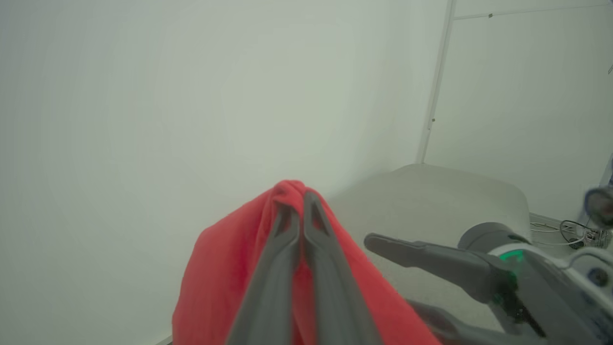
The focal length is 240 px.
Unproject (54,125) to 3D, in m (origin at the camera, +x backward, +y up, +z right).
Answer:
(-0.340, 0.072, -0.381)

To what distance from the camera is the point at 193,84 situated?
0.479 meters

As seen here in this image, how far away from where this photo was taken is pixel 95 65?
358 millimetres

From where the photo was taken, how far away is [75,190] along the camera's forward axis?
0.378 metres

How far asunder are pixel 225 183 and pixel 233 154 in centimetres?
7.7

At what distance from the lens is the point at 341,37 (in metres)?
0.771

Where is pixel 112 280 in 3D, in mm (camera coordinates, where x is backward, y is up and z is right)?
(-451, -217, -392)

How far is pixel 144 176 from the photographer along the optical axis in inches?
17.95

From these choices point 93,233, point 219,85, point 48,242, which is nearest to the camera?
point 48,242

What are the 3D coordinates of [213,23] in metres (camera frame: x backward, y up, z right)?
(-0.474, 0.297, -0.184)

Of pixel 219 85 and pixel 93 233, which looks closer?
pixel 93 233

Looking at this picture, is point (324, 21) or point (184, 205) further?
point (324, 21)

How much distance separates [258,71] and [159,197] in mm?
368

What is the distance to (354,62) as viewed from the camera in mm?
861

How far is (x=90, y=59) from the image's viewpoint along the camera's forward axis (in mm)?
352

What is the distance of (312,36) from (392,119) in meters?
0.716

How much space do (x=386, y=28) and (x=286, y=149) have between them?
2.176ft

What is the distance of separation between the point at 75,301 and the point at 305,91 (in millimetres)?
721

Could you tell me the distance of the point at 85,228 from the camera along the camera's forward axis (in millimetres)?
399

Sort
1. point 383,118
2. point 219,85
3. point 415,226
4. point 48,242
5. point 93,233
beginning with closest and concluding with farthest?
point 48,242 → point 93,233 → point 219,85 → point 415,226 → point 383,118

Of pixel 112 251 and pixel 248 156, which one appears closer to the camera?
pixel 112 251

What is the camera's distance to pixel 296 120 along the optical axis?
0.729 m

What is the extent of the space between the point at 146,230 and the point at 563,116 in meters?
1.611
